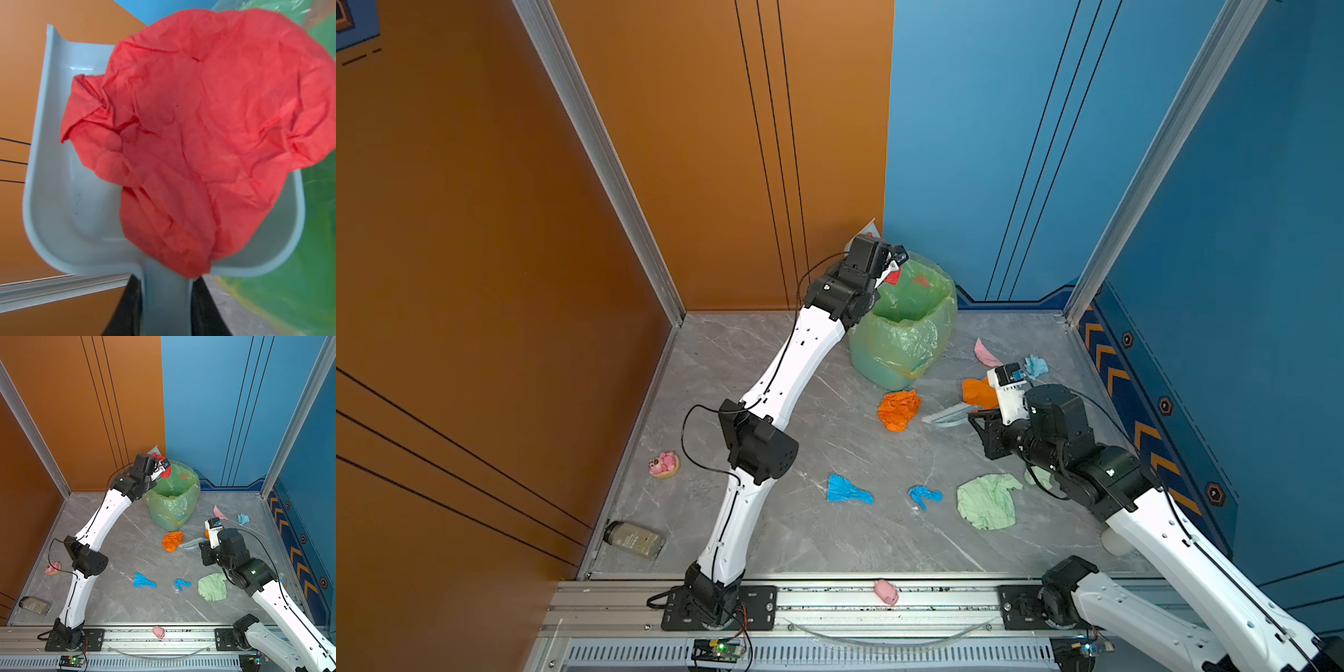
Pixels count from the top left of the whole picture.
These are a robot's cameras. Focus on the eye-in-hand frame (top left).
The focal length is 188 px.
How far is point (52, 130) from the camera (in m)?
0.101
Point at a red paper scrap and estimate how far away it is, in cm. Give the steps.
Pixel: (209, 131)
Edge pixels: (138, 33), (274, 203)
Apparent size = sqrt((274 - 138)^2 + (203 - 33)^2) = 218 px
Physical size ≈ 9.7 cm
Depth = focal length * physical size / apparent size = 188 * 9.7 / 218 = 8.4 cm
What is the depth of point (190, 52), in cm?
9.2
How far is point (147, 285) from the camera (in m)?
0.070
